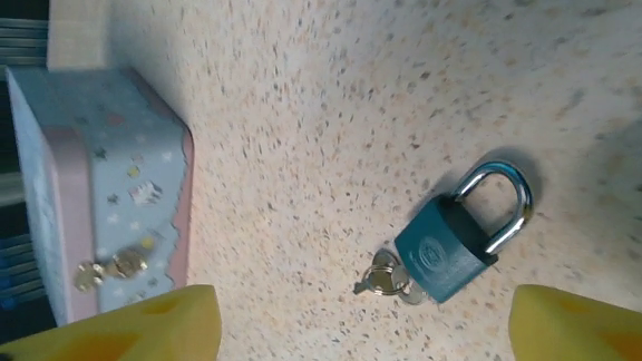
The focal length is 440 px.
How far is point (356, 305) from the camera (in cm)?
17.5
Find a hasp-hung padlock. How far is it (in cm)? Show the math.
Pixel: (444, 249)
Endpoints: (442, 193), (495, 261)
Span in the image = √((495 − 442)² + (261 − 193)²) = 86 px
Real span ≈ 2.4 cm
Distance = focal length × real span / span in the image = 440 × 2.4 / 86 = 12.3 cm
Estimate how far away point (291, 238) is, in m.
0.203
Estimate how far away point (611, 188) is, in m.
0.099
